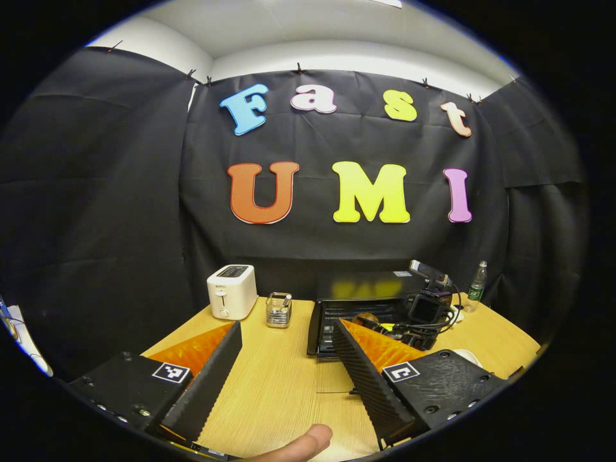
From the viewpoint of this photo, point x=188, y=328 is forty-six centimetres away.
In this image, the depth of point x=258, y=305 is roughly sixty-eight centimetres.
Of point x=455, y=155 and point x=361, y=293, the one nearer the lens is point x=361, y=293.
